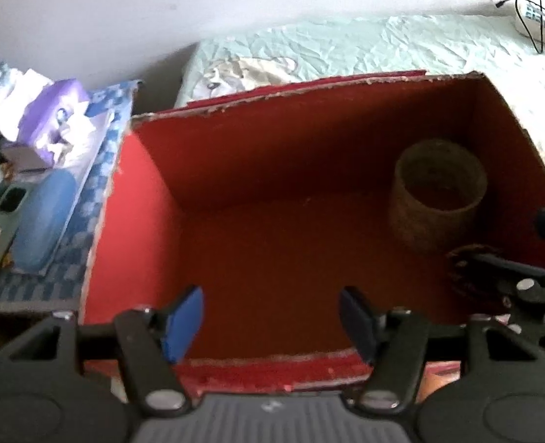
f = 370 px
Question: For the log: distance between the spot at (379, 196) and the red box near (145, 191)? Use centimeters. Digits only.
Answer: 21.7

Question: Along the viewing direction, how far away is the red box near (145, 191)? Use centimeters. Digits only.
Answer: 28.8

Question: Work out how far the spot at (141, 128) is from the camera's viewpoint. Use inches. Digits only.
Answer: 10.8

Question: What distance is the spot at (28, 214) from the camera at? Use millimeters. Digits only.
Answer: 395

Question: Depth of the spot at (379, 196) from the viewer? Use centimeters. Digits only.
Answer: 34.8

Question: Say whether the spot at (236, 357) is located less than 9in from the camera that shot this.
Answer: no

